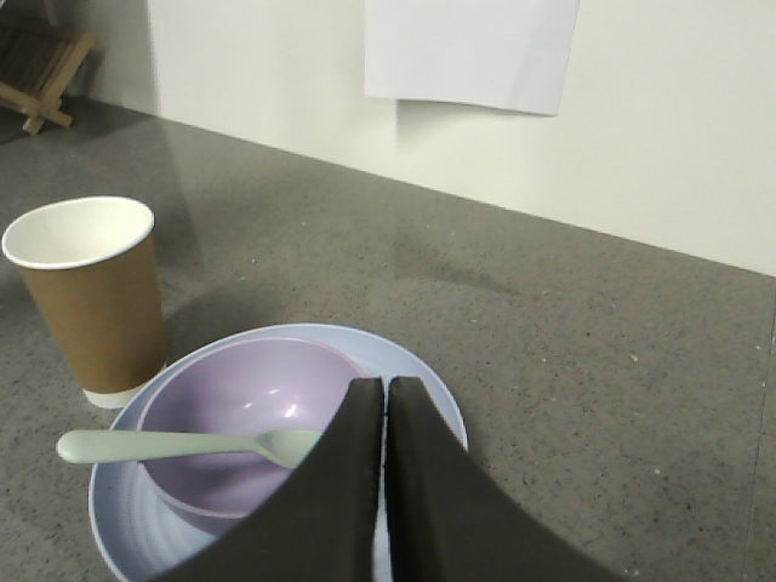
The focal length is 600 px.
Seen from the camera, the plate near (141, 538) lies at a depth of 13.4 in.
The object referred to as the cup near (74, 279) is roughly 5.4 in long.
